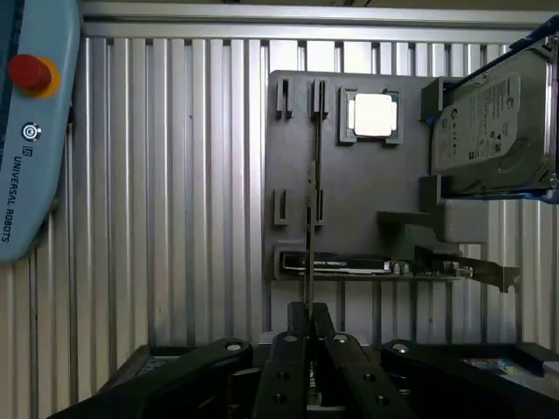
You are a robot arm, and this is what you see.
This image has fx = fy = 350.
> How far from the camera would you say the grey tray located at (x=368, y=188) is?
35.7cm
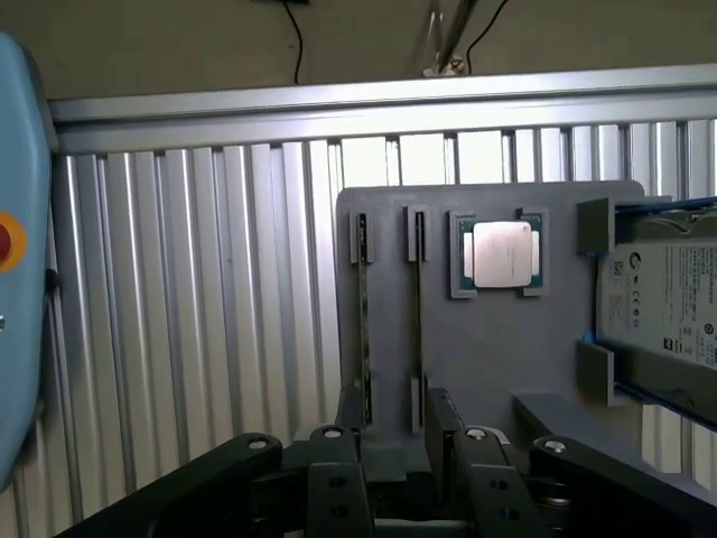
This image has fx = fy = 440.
> How far from the camera would you say the ram located at (x=420, y=303) is?
29.1cm
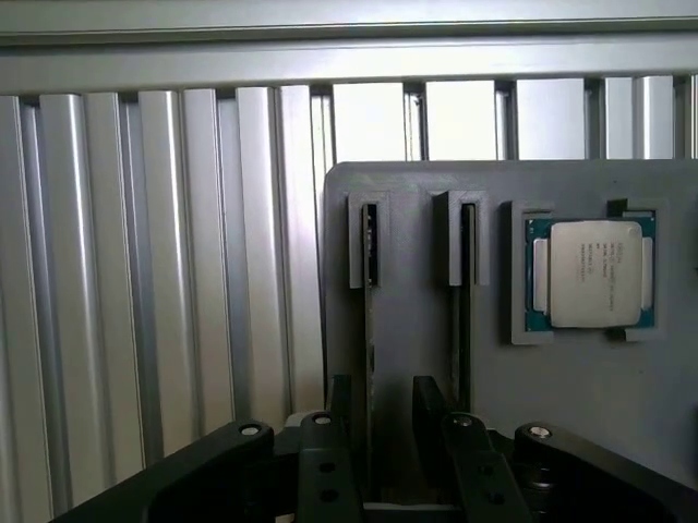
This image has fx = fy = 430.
> How far from the camera would you say the grey holder block located at (x=414, y=327) is?
18.0cm
